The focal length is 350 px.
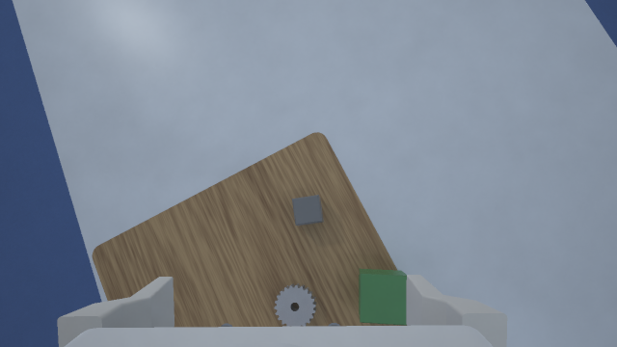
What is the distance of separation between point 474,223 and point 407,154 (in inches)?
4.00

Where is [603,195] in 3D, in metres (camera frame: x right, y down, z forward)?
(0.308, 0.023, 0.367)

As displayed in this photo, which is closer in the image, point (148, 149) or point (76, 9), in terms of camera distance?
point (148, 149)

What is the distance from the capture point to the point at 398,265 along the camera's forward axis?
0.379 m

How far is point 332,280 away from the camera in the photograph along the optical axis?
0.382 metres

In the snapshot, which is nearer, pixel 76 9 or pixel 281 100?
pixel 281 100

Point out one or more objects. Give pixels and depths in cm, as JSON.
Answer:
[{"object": "block", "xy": [382, 296], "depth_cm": 33.2}, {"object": "gear", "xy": [292, 312], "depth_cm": 36.8}, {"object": "cube", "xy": [308, 210], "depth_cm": 36.8}]

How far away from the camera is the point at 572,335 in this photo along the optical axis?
1.149ft

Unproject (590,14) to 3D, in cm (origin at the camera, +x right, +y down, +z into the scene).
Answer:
(31.8, -17.9, 39.8)

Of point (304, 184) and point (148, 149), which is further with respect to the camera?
point (148, 149)

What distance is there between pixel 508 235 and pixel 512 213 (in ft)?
0.078

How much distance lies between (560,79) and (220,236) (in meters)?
0.419

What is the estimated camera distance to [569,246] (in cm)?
36.3

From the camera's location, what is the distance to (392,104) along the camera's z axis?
40.7cm

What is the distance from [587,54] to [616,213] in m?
0.176

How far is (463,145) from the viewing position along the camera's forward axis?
0.391 meters

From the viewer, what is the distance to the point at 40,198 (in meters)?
1.396

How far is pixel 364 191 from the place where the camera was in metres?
0.395
